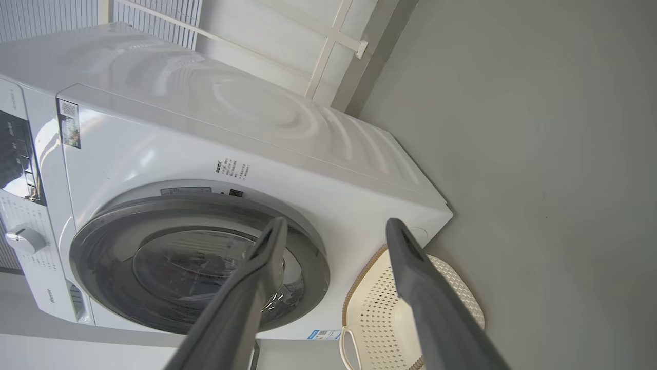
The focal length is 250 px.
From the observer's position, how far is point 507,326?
0.44m

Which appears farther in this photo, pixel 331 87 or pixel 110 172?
pixel 331 87

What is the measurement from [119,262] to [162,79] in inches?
13.78

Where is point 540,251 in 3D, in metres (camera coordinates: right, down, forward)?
(0.366, 0.079, 0.422)

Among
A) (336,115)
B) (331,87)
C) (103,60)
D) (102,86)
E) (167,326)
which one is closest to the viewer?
(102,86)

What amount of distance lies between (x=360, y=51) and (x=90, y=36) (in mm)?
1014

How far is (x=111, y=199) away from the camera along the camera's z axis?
16.03 inches

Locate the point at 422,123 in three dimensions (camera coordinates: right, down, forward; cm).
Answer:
(30.0, -26.1, 79.1)

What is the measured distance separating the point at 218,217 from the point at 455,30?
86.1cm

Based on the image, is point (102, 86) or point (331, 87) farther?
point (331, 87)

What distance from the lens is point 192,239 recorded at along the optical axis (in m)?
0.47

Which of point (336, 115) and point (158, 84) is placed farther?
point (336, 115)

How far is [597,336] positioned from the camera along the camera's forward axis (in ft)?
1.07

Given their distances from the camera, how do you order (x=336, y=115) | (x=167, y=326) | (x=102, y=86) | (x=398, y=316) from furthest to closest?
(x=336, y=115), (x=398, y=316), (x=167, y=326), (x=102, y=86)

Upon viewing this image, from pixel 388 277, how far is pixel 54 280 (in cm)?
74.4

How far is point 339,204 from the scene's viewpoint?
0.49 meters

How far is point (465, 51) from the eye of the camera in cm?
69.0

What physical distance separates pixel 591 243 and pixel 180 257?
2.326 feet

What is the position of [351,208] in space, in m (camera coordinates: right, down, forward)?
(0.047, 0.005, 0.503)

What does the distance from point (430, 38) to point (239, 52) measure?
881 millimetres

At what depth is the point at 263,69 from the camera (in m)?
1.27

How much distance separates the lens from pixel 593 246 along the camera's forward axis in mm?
356

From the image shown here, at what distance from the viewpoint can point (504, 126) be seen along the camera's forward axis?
0.54m
